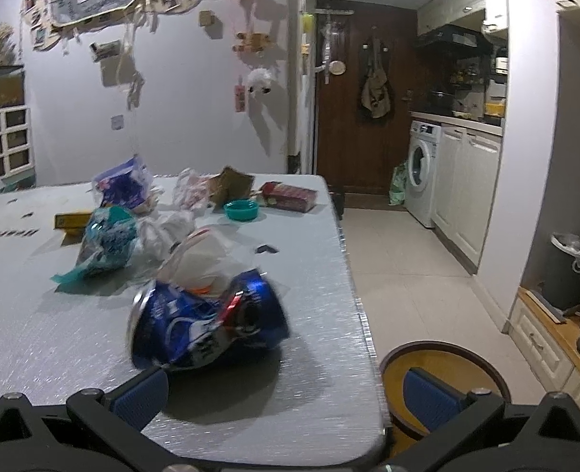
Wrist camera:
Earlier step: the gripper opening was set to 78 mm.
Find the depth of the spot at pixel 206,448. Answer in mm. Roughly is fine.
163
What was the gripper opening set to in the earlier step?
78 mm
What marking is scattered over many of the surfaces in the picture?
Small dark purple speckles
More than 600 millimetres between the camera and the teal wrapper @ 107,244?
no
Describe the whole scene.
A pale tabletop holds a loose group of crumpled and small colourful items, with a shiny blue one nearest the camera. Beyond it is a room with a pale floor, a dark wooden door, a front-loading washing machine and white cabinets. A round container with a tan inside sits beside the table.
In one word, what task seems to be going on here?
Tidying
Is the spot at pixel 214,436 nearer to the camera than the spot at pixel 525,388, or the other way round?
spot at pixel 214,436
which of the crushed blue can @ 208,320 and the table @ 24,301 does the camera see from farther away
table
